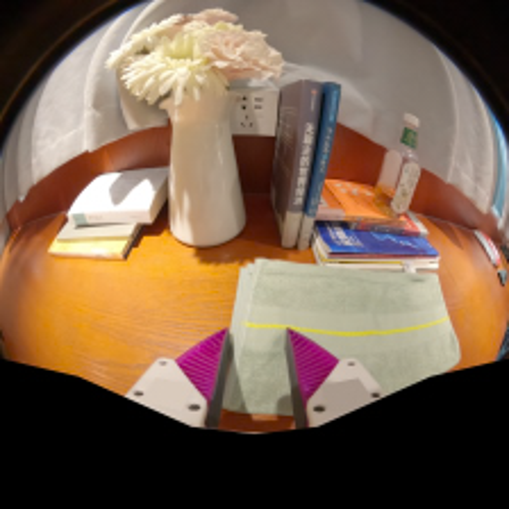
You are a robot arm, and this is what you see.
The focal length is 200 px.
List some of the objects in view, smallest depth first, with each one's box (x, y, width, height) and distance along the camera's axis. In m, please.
- gray book: [270, 80, 53, 168], 0.176 m
- green towel: [223, 259, 236, 157], 0.193 m
- blue book: [298, 82, 43, 168], 0.237 m
- white vase: [164, 93, 81, 155], 0.250 m
- clear plastic bottle: [375, 114, 45, 102], 0.257 m
- white power outlet: [230, 89, 49, 47], 0.266 m
- blue book: [316, 220, 123, 39], 0.283 m
- white book: [68, 166, 100, 61], 0.290 m
- orange book: [316, 180, 91, 47], 0.320 m

